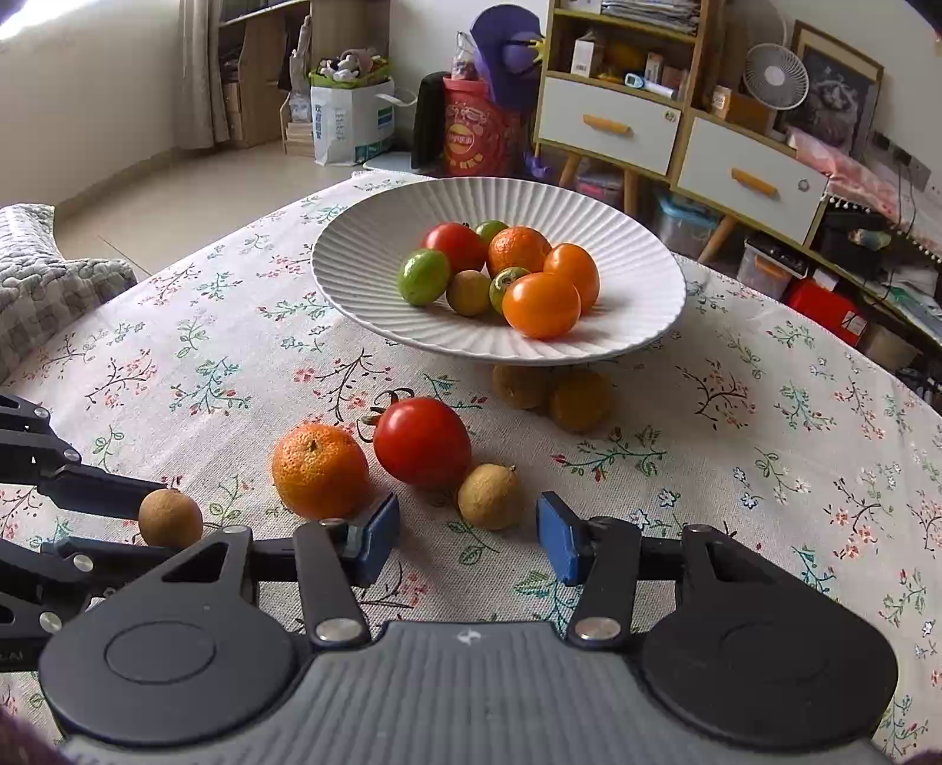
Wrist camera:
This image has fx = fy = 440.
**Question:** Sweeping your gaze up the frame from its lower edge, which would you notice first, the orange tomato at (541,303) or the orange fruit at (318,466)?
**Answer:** the orange fruit

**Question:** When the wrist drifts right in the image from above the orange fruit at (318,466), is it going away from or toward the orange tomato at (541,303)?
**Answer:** toward

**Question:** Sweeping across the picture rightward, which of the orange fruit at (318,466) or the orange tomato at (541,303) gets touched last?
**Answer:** the orange tomato

